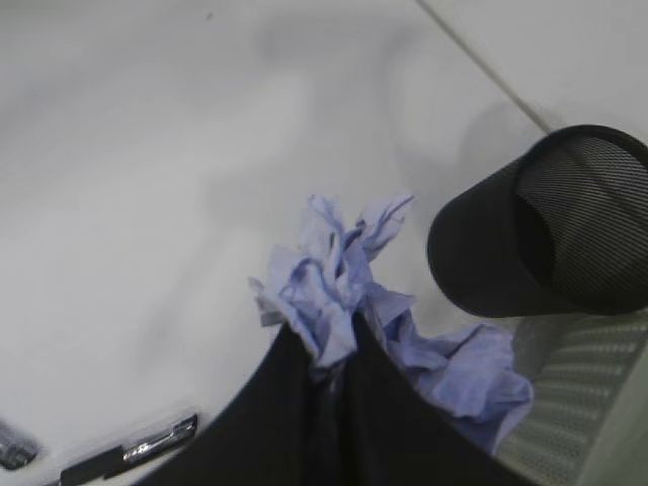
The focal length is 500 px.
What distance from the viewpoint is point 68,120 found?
29.1 centimetres

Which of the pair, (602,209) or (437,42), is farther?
(437,42)

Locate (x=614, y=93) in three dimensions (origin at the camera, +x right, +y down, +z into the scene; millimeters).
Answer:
(195, -89, 340)

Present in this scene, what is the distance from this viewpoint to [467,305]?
287mm

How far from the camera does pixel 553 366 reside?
27.2 cm

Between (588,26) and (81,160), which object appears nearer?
(81,160)

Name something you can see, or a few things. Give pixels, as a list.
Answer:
- waste paper (349, 293)

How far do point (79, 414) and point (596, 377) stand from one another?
254 mm

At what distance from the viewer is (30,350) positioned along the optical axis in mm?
262

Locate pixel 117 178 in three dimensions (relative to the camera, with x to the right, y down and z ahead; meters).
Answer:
(-0.120, -0.026, 0.288)

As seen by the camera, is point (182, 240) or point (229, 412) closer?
point (229, 412)

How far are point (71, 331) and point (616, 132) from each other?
28.6cm

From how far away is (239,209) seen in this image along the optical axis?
0.960 feet

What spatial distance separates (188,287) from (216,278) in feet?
0.051

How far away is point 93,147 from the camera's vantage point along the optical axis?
0.951ft

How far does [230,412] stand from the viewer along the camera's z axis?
0.253 ft

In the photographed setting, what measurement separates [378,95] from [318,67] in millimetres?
42

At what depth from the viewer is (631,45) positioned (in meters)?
0.351
